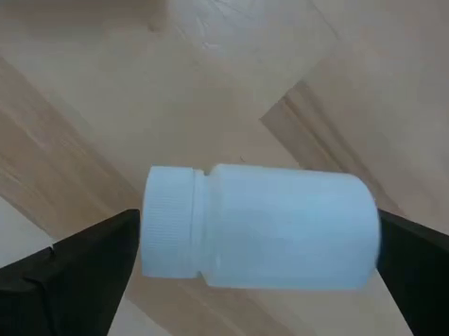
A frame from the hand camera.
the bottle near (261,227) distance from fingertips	23 mm
